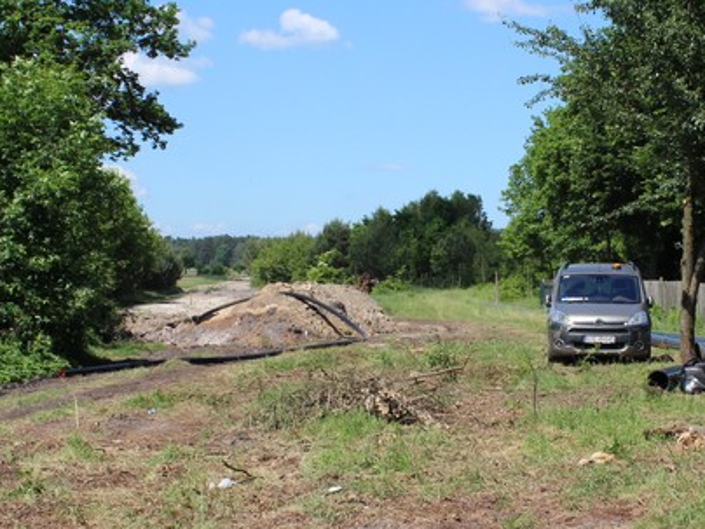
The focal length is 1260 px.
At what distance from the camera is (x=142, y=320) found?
1682 inches

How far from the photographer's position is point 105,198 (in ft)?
94.3

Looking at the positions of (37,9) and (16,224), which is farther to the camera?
(37,9)

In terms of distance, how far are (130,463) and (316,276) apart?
59848mm

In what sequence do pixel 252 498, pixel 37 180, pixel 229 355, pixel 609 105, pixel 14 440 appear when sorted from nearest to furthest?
pixel 252 498 → pixel 14 440 → pixel 609 105 → pixel 37 180 → pixel 229 355

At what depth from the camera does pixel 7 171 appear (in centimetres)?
2725

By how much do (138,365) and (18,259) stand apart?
378 centimetres

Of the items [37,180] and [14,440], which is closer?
[14,440]

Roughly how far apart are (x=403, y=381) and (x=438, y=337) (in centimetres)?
1607

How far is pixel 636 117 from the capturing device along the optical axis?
19.6 metres

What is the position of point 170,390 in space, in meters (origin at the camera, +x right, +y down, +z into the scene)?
(-3.09, 2.13, 21.56)

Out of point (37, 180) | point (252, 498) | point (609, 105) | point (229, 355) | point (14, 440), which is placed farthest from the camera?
point (229, 355)

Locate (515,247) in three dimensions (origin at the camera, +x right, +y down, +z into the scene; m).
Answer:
(7.97, -0.85, 61.44)

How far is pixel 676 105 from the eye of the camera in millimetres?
19075

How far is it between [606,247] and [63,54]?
1980 cm

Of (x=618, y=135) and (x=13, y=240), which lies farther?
(x=13, y=240)

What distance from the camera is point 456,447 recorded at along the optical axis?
14.6 m

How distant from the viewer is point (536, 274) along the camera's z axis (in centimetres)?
6159

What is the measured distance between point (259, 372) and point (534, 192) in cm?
3157

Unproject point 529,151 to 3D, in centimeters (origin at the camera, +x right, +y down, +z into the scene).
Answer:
(835, -534, 5934)

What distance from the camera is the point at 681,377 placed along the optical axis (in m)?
18.9

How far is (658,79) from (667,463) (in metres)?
8.06

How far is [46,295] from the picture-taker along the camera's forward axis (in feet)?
90.0
